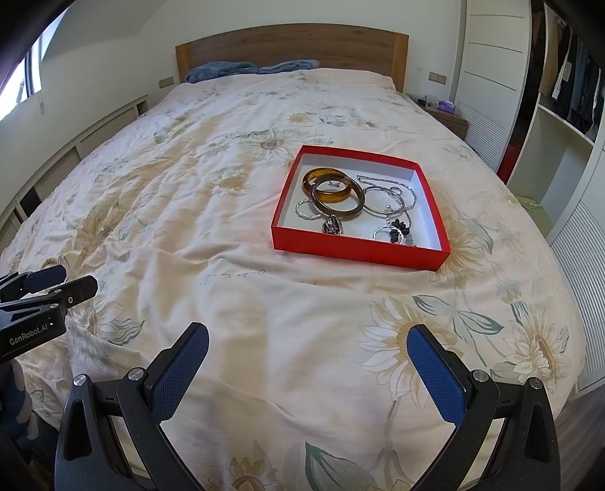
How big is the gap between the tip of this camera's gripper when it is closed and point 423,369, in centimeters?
6.8

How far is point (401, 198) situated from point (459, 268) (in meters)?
0.147

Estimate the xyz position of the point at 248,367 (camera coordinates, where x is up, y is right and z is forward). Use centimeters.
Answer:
(-9.1, -4.9, 17.3)

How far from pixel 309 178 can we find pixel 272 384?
0.946 feet

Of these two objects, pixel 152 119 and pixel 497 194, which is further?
pixel 152 119

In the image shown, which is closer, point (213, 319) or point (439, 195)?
point (213, 319)

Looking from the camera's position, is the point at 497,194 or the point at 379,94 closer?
the point at 497,194

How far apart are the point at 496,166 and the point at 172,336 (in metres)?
1.760

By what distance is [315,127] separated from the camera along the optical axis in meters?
0.518

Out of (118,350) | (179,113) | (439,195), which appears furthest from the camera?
(179,113)

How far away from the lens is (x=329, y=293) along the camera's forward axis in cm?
21.3

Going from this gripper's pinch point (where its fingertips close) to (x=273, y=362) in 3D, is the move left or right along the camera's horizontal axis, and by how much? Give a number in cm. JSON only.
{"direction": "left", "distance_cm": 2.9}

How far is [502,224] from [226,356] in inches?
16.85

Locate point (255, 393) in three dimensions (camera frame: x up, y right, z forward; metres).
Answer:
(-0.108, -0.041, 0.159)

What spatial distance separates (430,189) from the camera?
0.983 ft

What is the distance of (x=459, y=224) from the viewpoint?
291mm

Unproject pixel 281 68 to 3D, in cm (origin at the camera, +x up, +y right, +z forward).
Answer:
(120.3, -16.6, 111.9)

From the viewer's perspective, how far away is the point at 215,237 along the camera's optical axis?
285mm

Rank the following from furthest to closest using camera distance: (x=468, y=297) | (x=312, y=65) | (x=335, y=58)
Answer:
(x=335, y=58), (x=312, y=65), (x=468, y=297)

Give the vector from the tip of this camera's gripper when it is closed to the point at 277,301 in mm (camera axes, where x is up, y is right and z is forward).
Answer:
(-5, -30, 86)

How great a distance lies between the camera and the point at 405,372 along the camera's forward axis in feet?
0.503

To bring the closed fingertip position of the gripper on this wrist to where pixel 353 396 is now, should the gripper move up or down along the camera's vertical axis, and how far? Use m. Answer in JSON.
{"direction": "down", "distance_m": 0.068}

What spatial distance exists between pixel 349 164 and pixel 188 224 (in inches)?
10.92

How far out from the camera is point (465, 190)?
1.123ft

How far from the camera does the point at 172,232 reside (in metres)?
0.291

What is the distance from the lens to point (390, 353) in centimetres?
16.6

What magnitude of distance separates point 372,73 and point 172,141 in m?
1.351
